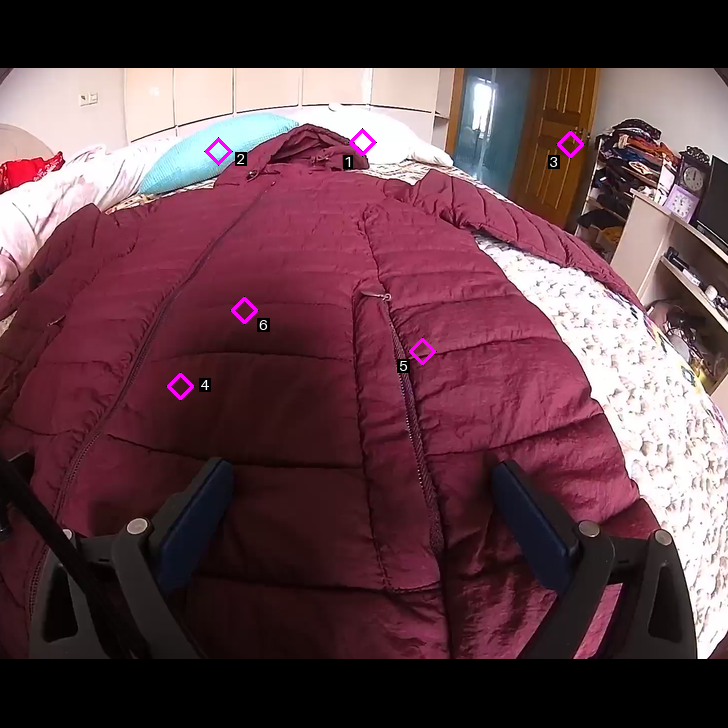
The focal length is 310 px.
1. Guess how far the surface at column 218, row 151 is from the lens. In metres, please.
0.574
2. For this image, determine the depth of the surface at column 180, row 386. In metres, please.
0.130
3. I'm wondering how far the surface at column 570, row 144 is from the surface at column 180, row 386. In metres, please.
2.814
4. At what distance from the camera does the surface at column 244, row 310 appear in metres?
0.170
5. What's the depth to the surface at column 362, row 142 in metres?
0.660
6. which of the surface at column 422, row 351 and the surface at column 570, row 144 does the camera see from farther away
surface at column 570, row 144
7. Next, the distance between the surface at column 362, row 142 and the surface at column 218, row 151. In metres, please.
0.370
